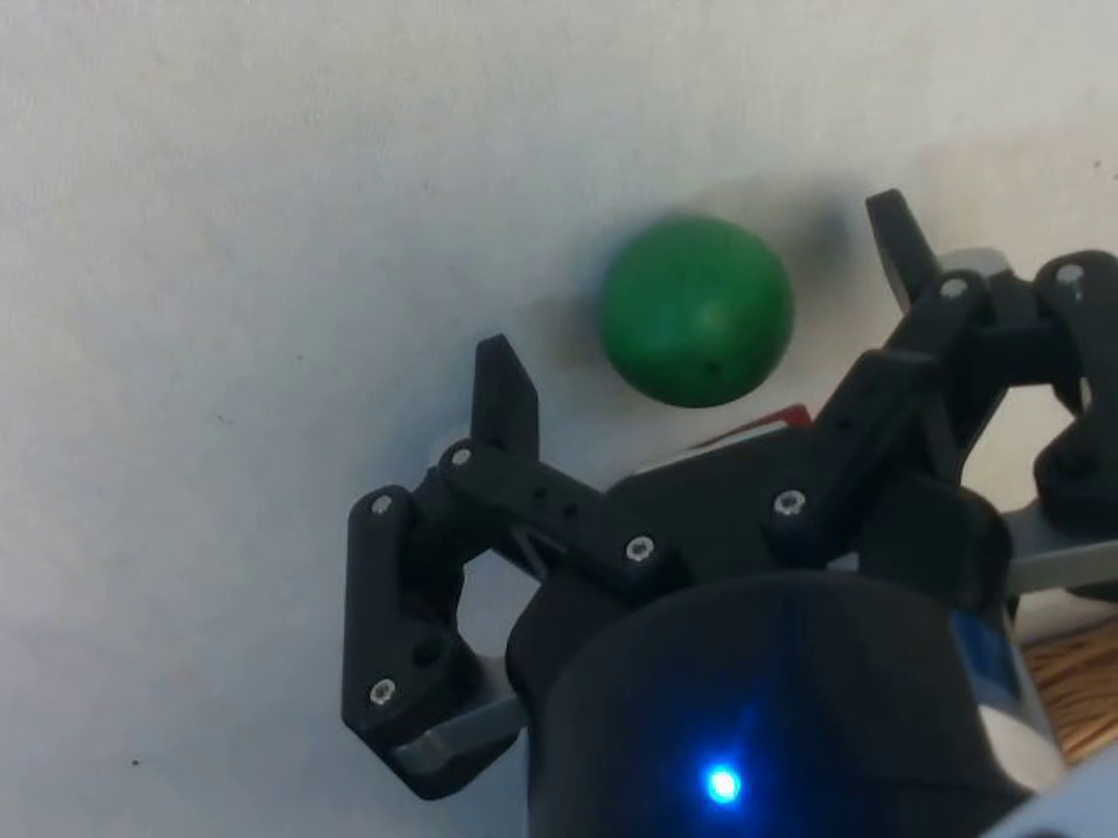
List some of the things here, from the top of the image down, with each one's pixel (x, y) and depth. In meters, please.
- green ball: [696, 311], 0.222 m
- brown wicker basket: [1075, 676], 0.335 m

